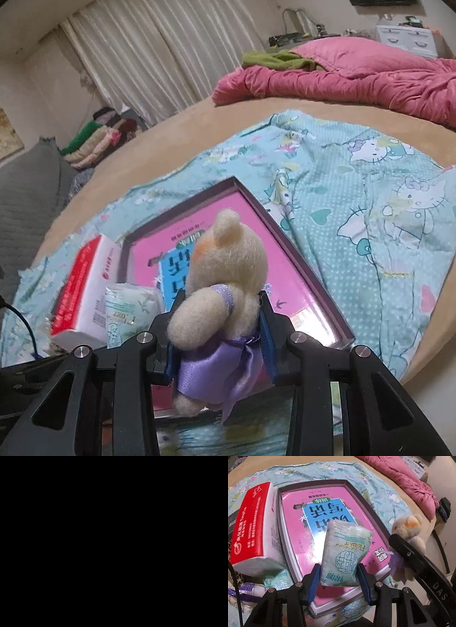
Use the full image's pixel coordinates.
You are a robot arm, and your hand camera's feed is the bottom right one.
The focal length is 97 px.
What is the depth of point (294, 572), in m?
0.142
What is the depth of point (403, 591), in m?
0.060
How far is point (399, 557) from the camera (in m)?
0.112
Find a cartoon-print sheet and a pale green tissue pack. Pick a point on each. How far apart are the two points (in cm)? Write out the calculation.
Cartoon-print sheet: pixel (353, 470), depth ≈ 41.1 cm
Pale green tissue pack: pixel (346, 555), depth ≈ 9.9 cm
Difference in the image plane ≈ 39.6 cm
Depth difference = 41.1 - 9.9 = 31.2 cm
Total distance = √(difference in the image plane² + depth difference²) = √(39.6² + 31.2²) = 50.4 cm
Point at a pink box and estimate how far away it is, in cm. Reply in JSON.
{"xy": [325, 519], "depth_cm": 22.1}
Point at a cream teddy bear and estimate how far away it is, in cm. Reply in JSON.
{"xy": [408, 531], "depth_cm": 10.7}
